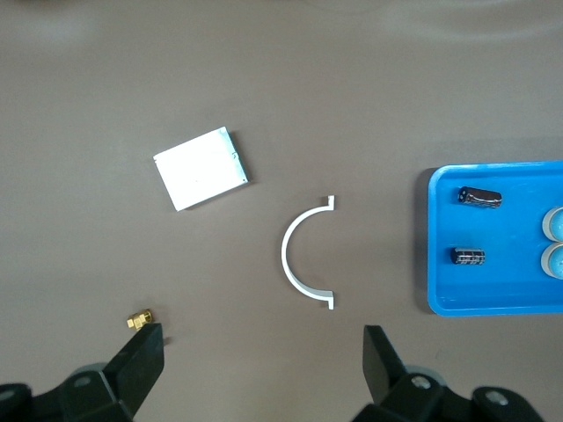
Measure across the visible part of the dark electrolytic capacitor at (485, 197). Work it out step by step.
Actual size ≈ 7.1 cm
Edges: (458, 193), (501, 200)
Size in pixels = √((501 − 458)² + (200 − 193)²) = 44 px
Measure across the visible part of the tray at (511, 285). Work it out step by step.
Actual size ≈ 26.4 cm
Edges: (495, 163), (495, 314)
Size in pixels = 314 − 163 = 151 px
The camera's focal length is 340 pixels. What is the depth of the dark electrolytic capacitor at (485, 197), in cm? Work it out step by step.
Distance = focal length × actual size / size in pixels = 340 × 7.1 / 44 = 54.9 cm
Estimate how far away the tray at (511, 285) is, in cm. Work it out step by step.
Distance = focal length × actual size / size in pixels = 340 × 26.4 / 151 = 59.4 cm
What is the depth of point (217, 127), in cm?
59.2
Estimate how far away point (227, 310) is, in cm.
62.3
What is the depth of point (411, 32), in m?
0.577
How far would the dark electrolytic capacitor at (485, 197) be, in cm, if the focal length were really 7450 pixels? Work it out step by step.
Distance = focal length × actual size / size in pixels = 7450 × 7.1 / 44 = 1202.2 cm
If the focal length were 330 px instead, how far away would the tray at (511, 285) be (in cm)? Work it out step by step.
Distance = focal length × actual size / size in pixels = 330 × 26.4 / 151 = 57.7 cm
